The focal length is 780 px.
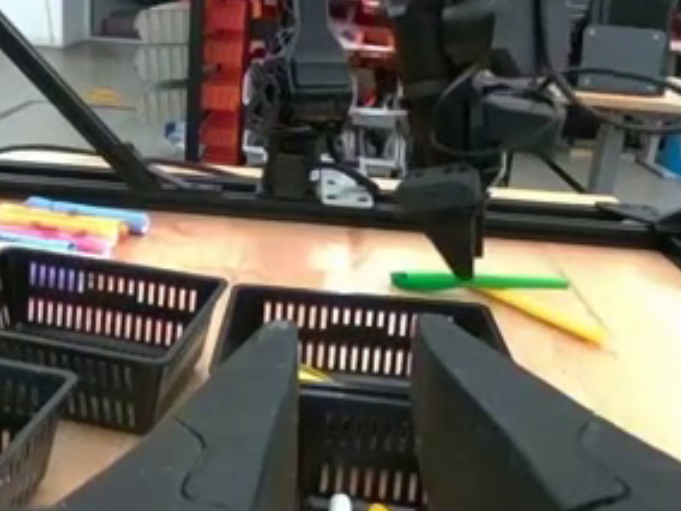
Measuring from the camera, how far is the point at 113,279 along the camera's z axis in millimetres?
473

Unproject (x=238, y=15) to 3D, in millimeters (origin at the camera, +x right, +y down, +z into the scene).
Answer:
(-319, -744, 2362)

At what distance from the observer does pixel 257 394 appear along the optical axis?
80mm

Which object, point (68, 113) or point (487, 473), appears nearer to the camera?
point (487, 473)

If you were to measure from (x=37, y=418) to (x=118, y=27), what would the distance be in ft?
14.265

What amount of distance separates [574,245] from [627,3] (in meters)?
1.589

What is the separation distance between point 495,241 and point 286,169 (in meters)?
0.209

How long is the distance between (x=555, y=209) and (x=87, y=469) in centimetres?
57.2

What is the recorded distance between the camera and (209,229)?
710mm

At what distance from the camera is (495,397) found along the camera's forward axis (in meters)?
0.082

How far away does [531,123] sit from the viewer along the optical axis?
554mm

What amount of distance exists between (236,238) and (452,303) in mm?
276

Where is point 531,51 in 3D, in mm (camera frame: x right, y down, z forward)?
(120, -130, 501)

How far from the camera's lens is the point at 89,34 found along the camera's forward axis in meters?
4.313

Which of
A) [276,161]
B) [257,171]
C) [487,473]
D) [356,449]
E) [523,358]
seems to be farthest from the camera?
[257,171]

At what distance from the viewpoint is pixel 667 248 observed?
763 mm

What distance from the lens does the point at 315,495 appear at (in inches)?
14.62

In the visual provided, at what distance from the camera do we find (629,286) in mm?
673

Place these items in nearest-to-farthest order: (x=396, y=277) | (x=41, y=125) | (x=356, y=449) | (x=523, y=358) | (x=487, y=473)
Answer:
(x=487, y=473)
(x=356, y=449)
(x=523, y=358)
(x=396, y=277)
(x=41, y=125)

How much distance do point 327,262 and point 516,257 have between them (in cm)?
17.7

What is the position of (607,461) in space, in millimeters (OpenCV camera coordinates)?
(22, 17, 68)

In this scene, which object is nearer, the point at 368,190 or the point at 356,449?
the point at 356,449

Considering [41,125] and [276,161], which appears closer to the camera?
[276,161]
